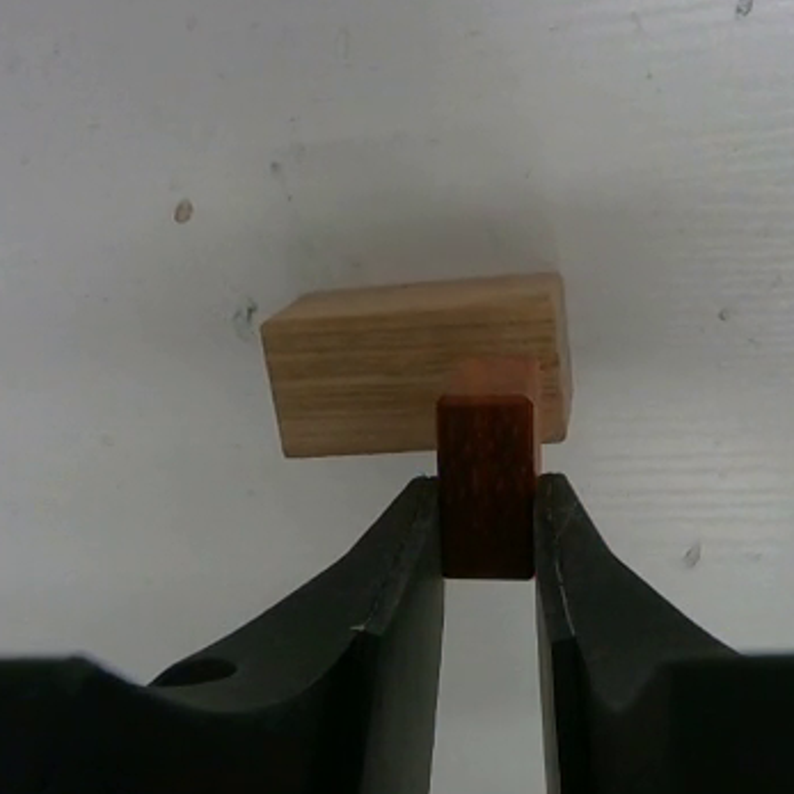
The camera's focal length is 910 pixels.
Between the light tan block @ (360, 360) and the narrow red-brown block @ (490, 394), the more distant from the lens is the light tan block.
